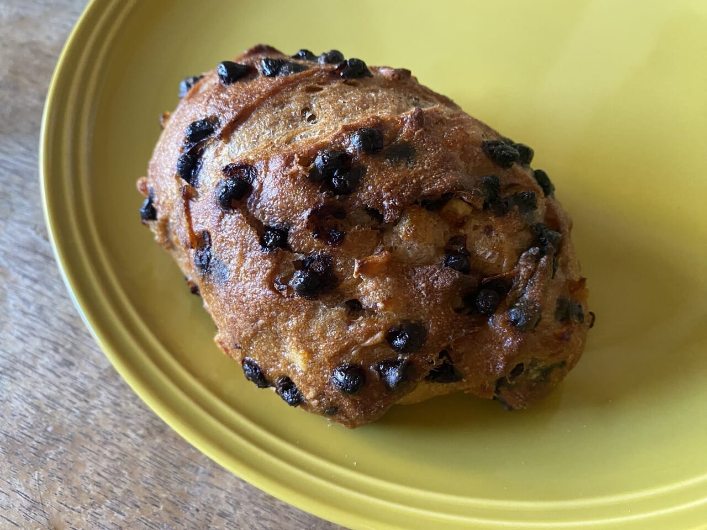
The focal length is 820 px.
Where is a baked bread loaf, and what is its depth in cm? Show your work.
Position in the image: (364, 236)
Opposite edges: (163, 123), (576, 356)
Size in pixels = sqrt((576 - 163)**2 + (356 - 123)**2) = 474 px
Physical size ~ 11.0 cm
Depth = focal length * physical size / size in pixels = 820 * 11.0 / 474 = 19.0 cm
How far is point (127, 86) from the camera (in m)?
0.260
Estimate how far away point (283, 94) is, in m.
0.201
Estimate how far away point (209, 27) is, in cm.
26.8
